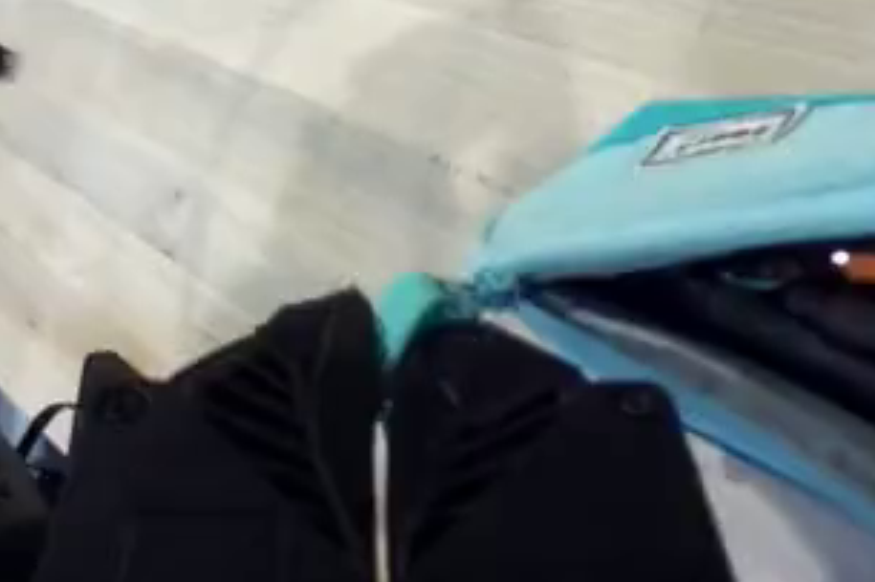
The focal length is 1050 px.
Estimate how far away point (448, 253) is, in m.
0.352
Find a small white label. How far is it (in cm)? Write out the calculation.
Location: (738, 133)
Endpoints: (650, 149), (799, 122)
Size in pixels = √((799 - 650)² + (149 - 122)²) = 151 px
Actual size ≈ 3.0 cm
Distance = focal length × actual size / size in pixels = 1050 × 3.0 / 151 = 20.9 cm
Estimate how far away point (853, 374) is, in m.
0.209
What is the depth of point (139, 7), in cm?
48.3
